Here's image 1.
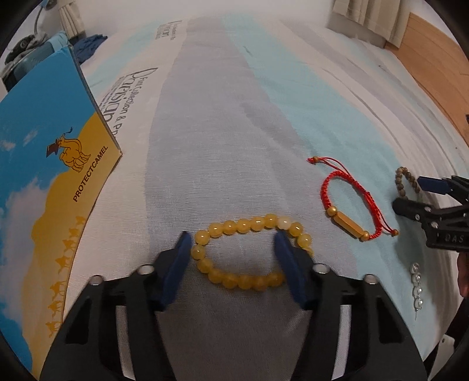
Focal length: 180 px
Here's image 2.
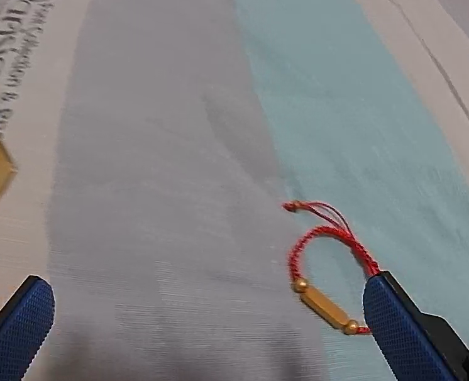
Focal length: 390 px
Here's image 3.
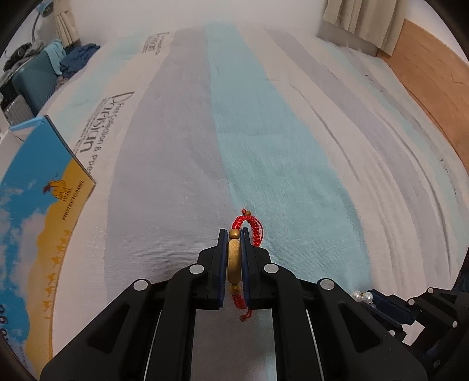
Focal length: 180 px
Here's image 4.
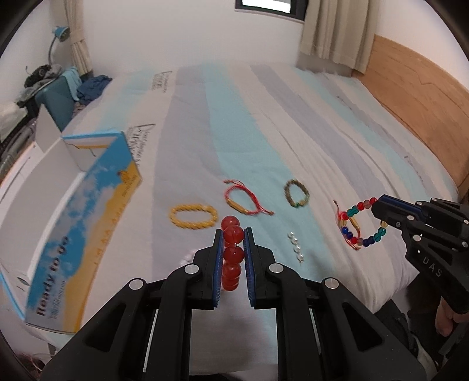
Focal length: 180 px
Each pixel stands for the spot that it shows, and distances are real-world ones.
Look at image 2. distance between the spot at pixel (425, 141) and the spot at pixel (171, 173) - 0.193 meters
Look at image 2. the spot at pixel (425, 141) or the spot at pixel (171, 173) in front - The spot at pixel (171, 173)
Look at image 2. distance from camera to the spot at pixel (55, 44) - 0.297 meters
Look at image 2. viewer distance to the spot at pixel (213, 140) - 0.254 meters
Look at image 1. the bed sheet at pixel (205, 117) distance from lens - 0.179 meters
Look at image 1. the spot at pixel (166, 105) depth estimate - 0.193 meters
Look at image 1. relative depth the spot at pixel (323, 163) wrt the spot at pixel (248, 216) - 0.026 meters
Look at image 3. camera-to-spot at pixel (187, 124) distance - 0.253 meters
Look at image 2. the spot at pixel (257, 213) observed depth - 0.227 meters
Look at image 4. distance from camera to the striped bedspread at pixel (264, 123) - 0.531 meters
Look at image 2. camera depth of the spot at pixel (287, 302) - 0.200 meters
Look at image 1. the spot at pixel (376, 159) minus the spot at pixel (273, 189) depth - 0.025 meters
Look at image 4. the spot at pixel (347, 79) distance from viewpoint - 1.007 meters
